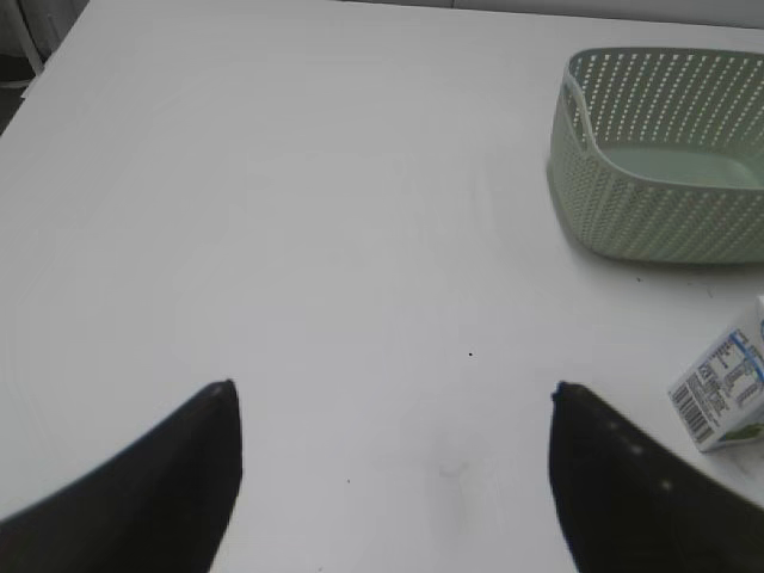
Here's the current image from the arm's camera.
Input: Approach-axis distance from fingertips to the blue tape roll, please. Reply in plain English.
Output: I can't tell, because I don't see any blue tape roll.
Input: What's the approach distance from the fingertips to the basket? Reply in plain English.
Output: I'd say 26.2 cm.
